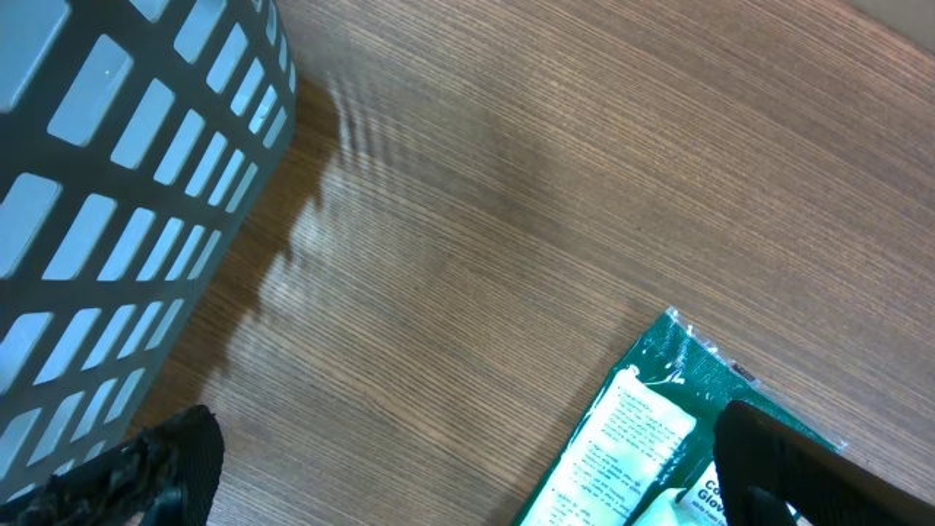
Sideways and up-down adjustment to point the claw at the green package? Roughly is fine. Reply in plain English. The move is 9 cm right and 15 cm down.
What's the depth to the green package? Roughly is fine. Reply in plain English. Somewhere near 27 cm.
